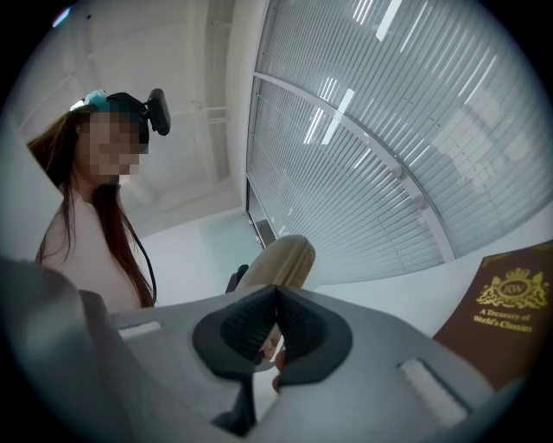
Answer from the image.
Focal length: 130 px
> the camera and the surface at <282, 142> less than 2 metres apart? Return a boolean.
true
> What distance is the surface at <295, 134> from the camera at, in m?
0.65 metres
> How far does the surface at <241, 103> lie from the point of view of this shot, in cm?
103 centimetres
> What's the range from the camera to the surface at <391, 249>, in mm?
369 millimetres
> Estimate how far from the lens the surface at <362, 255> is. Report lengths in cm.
49 centimetres
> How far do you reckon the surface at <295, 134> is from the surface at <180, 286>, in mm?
2479 millimetres
